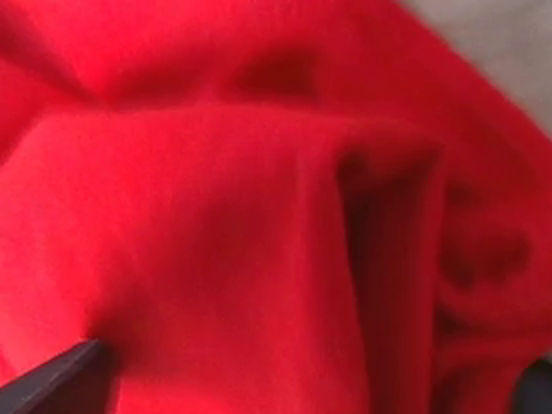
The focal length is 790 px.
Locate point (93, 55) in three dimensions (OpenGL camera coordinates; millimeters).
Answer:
(-38, 31, -168)

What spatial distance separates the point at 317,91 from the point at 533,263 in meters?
0.05

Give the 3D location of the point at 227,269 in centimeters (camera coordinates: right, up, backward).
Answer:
(-0.9, -1.1, -14.2)

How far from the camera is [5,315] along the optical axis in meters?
0.17

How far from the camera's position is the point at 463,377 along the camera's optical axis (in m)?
0.14

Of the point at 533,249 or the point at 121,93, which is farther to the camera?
the point at 121,93

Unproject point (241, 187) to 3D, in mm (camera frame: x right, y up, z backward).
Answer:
(-6, 3, -137)

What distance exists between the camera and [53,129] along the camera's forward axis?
0.16m

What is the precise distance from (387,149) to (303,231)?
0.02m

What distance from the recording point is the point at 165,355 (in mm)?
155

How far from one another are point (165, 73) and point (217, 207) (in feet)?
0.11

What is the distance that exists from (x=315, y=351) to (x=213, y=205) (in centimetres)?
3.1

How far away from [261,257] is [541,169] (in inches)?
1.94

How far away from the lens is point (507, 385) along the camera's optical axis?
0.439 ft

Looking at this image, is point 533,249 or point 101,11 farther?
point 101,11

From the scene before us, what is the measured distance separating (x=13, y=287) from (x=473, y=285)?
0.322 feet

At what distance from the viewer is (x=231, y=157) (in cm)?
13.7

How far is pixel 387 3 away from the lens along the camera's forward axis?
13.1 centimetres

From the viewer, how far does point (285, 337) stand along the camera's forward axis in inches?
5.43

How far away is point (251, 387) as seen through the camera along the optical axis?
5.72 inches

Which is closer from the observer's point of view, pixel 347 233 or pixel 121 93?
pixel 347 233
